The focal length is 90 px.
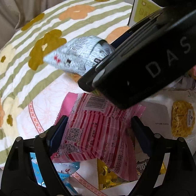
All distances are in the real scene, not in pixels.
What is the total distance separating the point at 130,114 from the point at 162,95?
0.359ft

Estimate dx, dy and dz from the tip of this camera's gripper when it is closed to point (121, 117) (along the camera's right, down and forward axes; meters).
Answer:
(0.025, -0.003, -0.025)

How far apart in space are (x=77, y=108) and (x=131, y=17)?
0.255 meters

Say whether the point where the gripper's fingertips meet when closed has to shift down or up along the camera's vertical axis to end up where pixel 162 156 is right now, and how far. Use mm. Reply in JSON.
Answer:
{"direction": "down", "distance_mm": 17}

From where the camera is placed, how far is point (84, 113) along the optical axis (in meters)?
0.106

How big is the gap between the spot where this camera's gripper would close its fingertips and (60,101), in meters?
0.086

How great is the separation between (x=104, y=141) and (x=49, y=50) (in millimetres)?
507

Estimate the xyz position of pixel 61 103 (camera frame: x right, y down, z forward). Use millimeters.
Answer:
(-70, 11, 168)

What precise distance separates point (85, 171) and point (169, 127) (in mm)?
172

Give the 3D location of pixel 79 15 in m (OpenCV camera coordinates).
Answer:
(-0.143, -0.590, 0.460)

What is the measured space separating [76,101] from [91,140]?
5.6 cm

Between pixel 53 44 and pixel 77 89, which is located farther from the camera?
pixel 53 44

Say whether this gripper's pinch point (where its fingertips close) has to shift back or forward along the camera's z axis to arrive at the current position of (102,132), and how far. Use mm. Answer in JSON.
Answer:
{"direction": "back", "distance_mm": 39}

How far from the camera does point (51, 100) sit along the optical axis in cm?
17.0

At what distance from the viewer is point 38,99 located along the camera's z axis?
6.86 inches

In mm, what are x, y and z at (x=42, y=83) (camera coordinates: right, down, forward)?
(-238, -60, 345)

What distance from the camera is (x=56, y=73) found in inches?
14.10

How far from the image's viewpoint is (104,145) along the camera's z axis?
3.43 inches

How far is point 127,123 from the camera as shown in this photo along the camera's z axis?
0.355 ft

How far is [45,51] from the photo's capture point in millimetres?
402

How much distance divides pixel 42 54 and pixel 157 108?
54.5 cm

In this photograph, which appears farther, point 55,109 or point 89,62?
point 55,109

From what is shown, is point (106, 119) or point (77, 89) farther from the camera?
point (77, 89)

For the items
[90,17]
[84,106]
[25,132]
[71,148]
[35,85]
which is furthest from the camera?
[90,17]

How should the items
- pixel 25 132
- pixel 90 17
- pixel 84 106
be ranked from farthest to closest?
pixel 90 17
pixel 25 132
pixel 84 106

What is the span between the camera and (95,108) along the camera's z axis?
0.351 ft

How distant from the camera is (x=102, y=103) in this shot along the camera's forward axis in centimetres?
11.0
